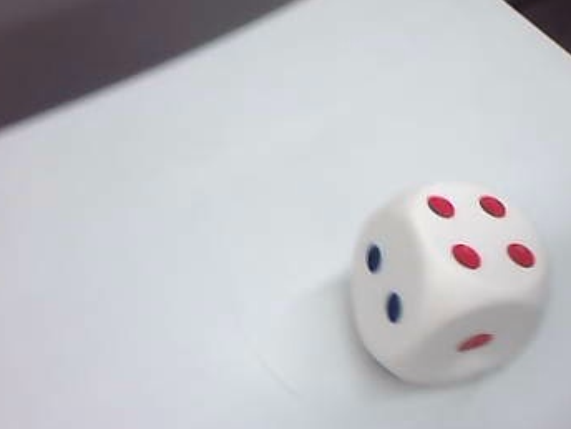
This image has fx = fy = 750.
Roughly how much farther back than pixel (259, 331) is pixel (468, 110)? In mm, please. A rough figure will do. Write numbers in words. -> one hundred twenty-nine millimetres
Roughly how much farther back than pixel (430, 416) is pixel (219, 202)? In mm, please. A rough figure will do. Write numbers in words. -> sixty-five millimetres
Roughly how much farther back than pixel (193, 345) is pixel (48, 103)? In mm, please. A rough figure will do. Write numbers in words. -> five hundred seventy-seven millimetres
